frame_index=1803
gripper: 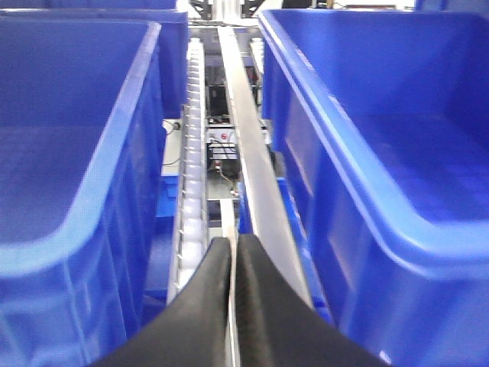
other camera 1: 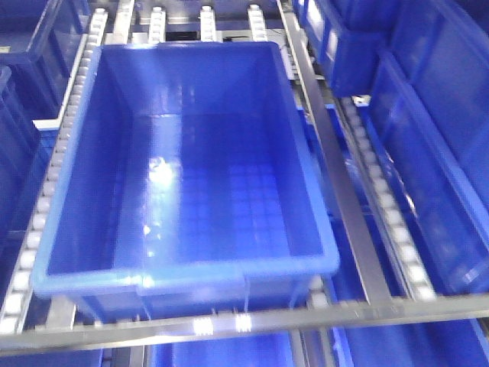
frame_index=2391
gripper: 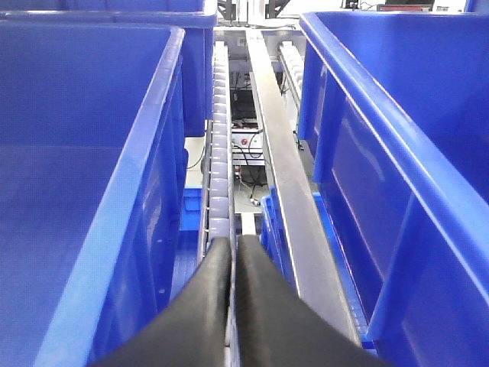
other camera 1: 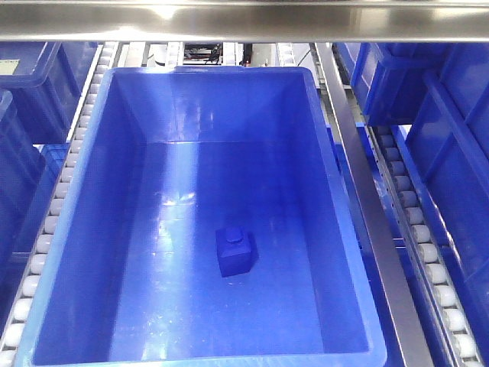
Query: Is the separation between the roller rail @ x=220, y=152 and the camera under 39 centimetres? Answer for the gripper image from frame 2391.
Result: No.
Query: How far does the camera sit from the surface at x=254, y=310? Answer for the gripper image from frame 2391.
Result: 7.7 centimetres.
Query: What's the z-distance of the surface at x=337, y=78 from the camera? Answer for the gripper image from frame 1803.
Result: 57.4 centimetres.
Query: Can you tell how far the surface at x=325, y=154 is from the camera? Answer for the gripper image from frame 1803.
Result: 27.2 centimetres.
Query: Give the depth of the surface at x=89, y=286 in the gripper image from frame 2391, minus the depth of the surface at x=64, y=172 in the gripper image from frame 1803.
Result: -33.7 centimetres.
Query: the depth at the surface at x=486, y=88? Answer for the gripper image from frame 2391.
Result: 48.7 centimetres.
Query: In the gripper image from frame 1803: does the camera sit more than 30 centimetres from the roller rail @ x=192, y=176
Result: Yes.
